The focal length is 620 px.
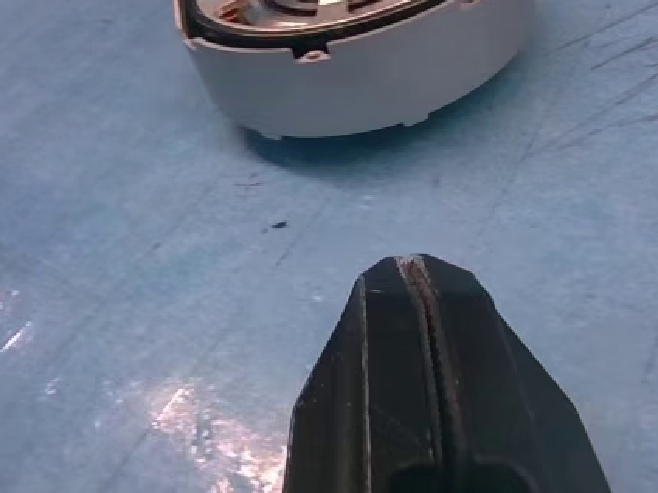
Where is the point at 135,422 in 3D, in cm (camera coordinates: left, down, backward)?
(3.8, 3.4, -12.2)

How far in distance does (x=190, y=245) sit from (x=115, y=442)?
48 mm

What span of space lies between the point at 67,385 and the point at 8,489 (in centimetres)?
2.1

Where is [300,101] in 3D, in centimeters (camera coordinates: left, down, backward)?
(0.7, -3.3, -13.8)

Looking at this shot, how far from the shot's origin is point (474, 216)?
0.438ft

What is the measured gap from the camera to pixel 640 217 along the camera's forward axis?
0.122 meters

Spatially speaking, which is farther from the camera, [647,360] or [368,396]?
[647,360]

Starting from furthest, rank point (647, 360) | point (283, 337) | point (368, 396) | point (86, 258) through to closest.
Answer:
point (86, 258) → point (283, 337) → point (647, 360) → point (368, 396)

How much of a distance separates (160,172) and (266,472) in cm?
9.2

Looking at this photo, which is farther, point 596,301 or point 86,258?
point 86,258

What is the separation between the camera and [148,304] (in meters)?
0.141

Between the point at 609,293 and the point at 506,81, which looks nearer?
the point at 609,293

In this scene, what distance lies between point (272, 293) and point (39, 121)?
12.1cm

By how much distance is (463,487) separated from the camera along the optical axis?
6.3 cm

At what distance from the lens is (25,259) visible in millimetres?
160

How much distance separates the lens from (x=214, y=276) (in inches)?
5.54

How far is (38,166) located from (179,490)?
11.8 cm

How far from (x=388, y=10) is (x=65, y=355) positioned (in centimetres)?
10.4

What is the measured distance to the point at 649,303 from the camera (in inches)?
4.39

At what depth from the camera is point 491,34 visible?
13.5 centimetres

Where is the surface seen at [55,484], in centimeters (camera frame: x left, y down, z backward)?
(5.1, 4.5, -11.8)

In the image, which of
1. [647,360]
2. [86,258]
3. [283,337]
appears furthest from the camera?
[86,258]

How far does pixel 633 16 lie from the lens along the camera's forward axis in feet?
0.526
